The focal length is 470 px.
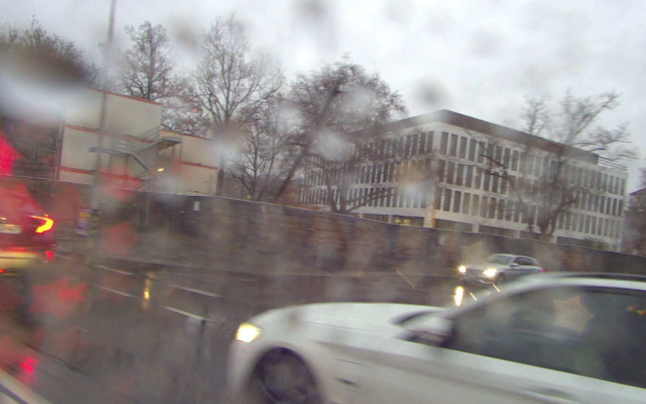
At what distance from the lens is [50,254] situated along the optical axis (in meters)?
7.05

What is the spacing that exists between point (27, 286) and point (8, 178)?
872 inches

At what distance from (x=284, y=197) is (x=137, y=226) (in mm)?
11522

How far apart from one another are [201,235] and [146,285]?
13.6m

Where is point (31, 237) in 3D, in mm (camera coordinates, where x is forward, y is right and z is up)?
(6789, -4125, -499)

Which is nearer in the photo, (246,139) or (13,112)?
(13,112)

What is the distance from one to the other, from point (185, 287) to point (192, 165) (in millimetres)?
41259

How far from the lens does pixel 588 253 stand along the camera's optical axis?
32668mm

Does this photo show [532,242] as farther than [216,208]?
Yes

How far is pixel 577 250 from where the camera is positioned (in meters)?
32.0

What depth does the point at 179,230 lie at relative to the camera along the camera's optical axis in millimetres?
23702

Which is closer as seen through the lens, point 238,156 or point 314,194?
point 314,194

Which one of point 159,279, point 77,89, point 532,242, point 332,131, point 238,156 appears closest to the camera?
point 159,279

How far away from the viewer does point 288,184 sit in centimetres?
2178

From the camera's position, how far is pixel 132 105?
34.9m

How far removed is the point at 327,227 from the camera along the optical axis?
2194cm

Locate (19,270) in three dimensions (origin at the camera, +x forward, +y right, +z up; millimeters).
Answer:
(6622, -4204, -925)

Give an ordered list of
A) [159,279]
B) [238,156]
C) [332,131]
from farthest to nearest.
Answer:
[238,156], [332,131], [159,279]

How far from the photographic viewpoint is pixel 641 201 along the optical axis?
45.0 m

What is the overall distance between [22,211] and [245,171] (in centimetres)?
5683

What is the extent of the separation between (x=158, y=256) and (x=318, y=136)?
31.0 ft

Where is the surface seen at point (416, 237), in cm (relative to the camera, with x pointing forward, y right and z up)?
(2476, 503, -183)

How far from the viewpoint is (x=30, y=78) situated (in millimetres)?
44931
